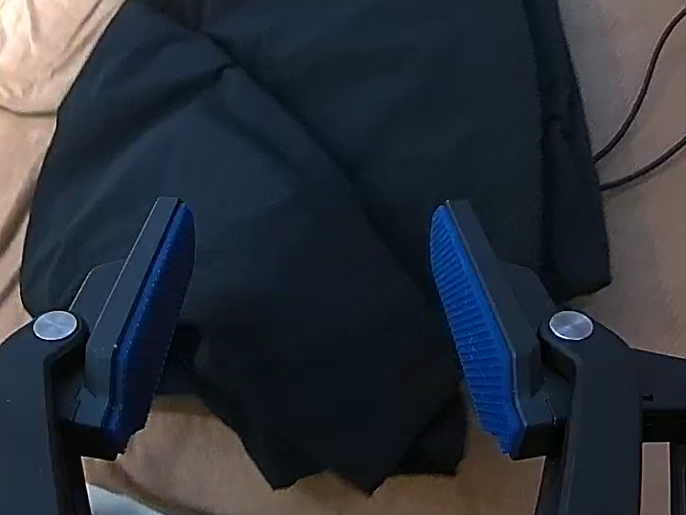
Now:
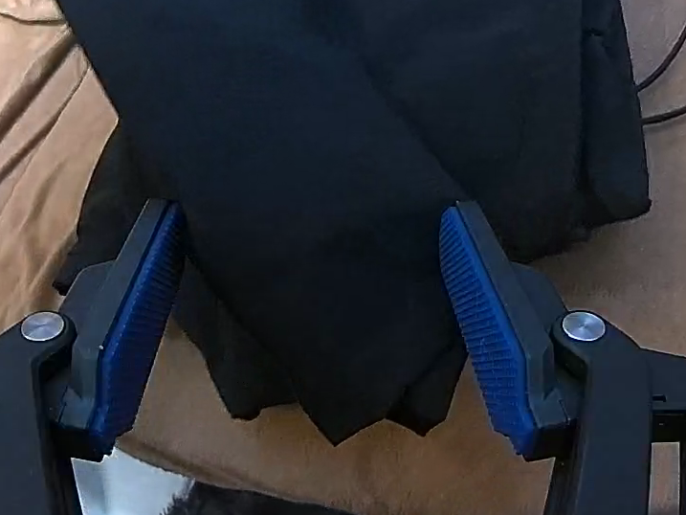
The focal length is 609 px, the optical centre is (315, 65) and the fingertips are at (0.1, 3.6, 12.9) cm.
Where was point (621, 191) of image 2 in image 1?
[581, 274]
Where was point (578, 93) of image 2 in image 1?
[539, 178]
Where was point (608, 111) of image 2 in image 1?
[568, 193]
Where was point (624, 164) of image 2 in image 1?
[584, 246]
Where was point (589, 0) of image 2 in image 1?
[546, 87]
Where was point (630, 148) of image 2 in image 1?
[590, 228]
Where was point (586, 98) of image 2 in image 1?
[547, 183]
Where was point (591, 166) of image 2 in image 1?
[554, 248]
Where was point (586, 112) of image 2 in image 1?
[547, 197]
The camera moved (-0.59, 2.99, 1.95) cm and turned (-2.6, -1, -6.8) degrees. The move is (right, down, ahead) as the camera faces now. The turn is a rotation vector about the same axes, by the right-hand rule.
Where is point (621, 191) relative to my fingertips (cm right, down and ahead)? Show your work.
Match in image 1: (581, 274)
Lens distortion: too large to triangulate
Depth ≈ 14.7 cm
Right of the camera ≈ 8.3 cm
Down from the camera ≈ 3.4 cm
From the fingertips = (right, down, depth) - fingertips = (8.3, 3.4, 14.7) - (0.1, 3.6, 12.9) = (8.2, -0.2, 1.8) cm
Between the fingers? no
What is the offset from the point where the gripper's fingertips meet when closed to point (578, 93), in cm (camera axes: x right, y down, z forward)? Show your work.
Match in image 1: (539, 178)
Lens distortion: too large to triangulate
Depth ≈ 16.5 cm
Right of the camera ≈ 7.6 cm
Down from the camera ≈ 0.8 cm
From the fingertips = (right, down, depth) - fingertips = (7.6, 0.8, 16.5) - (0.1, 3.6, 12.9) = (7.5, -2.8, 3.6) cm
Between the fingers? no
